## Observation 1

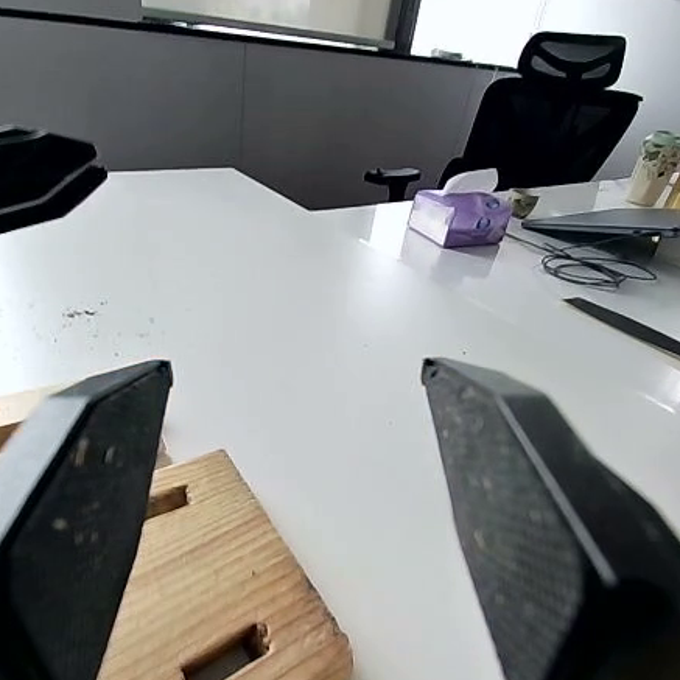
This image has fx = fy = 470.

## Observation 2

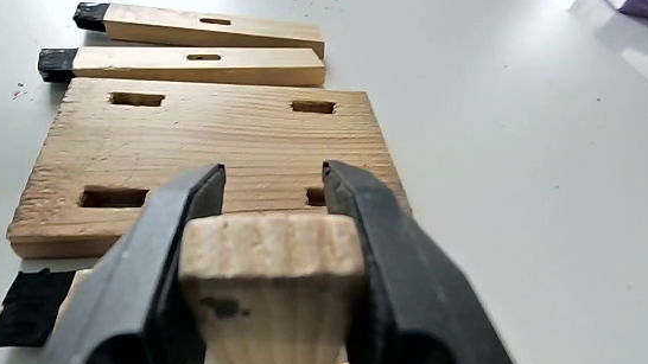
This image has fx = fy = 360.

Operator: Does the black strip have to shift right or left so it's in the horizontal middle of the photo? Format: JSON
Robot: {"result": "right"}
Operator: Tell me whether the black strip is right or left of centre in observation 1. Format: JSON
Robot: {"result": "right"}
